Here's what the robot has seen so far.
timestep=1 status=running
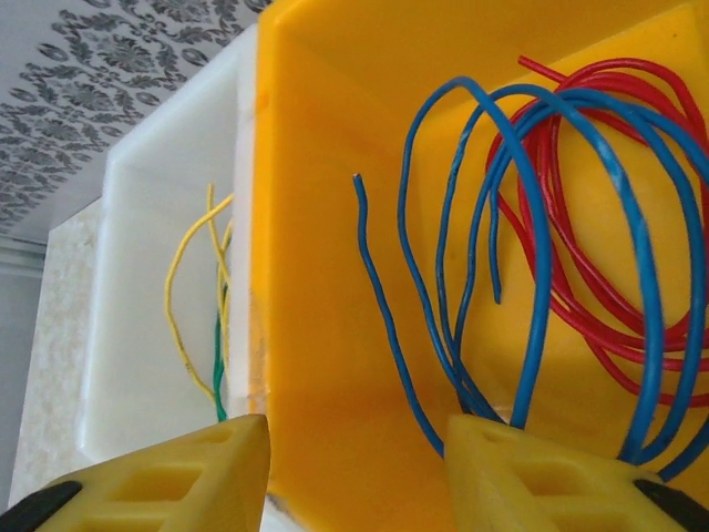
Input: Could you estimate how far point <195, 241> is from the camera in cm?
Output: 22.6
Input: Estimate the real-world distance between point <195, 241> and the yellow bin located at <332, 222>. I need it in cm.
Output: 12.1
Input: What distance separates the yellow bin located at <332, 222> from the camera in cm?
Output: 13.2
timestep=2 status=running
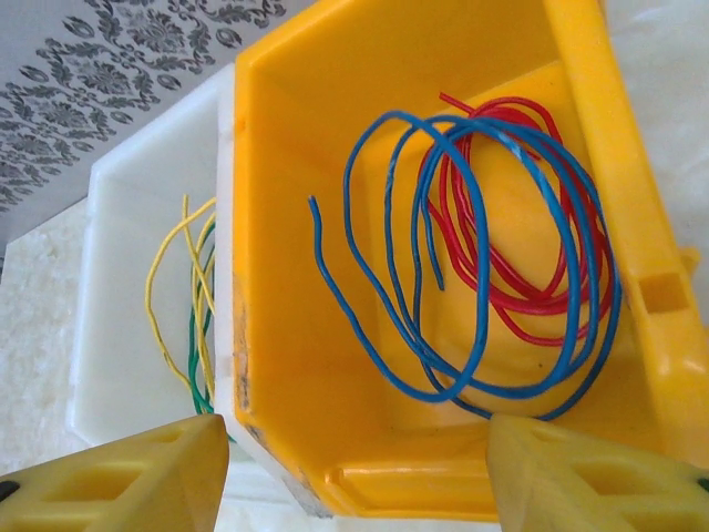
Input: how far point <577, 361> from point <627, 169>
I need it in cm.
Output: 6.9
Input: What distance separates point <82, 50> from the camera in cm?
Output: 25.7
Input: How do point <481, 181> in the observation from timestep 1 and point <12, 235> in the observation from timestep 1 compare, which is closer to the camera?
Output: point <481, 181> in the observation from timestep 1
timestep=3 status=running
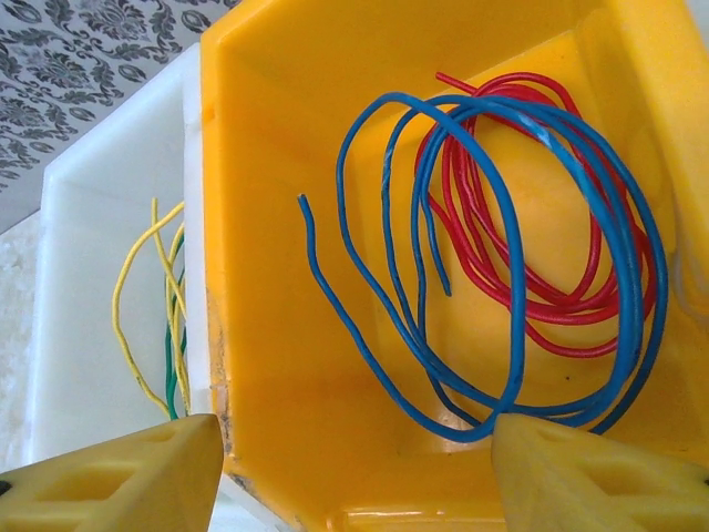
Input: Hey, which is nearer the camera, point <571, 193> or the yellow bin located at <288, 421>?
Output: yellow bin located at <288, 421>
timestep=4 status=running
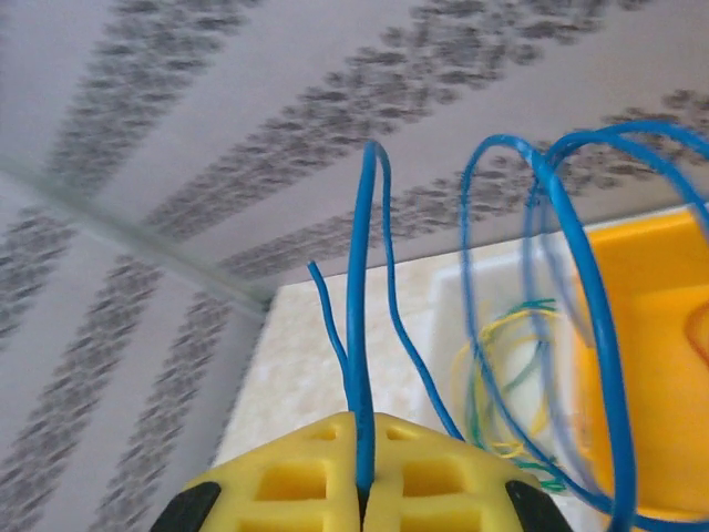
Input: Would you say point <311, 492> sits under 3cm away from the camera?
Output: Nope
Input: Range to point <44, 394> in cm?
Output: 58.3
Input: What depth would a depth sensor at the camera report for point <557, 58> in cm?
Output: 26.1
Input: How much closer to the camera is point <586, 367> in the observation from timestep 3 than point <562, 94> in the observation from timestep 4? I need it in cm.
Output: 14.8
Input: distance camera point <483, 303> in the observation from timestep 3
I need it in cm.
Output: 15.5
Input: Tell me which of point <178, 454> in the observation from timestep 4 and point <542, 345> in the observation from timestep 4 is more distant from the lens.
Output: point <178, 454> in the observation from timestep 4
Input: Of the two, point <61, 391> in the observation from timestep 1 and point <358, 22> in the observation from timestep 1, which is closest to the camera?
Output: point <358, 22> in the observation from timestep 1
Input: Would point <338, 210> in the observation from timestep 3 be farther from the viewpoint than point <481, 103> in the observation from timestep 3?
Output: Yep
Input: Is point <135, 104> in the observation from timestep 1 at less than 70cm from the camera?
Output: Yep
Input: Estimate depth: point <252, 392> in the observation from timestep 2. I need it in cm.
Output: 13.4
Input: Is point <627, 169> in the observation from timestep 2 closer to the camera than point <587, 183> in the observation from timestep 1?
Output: Yep
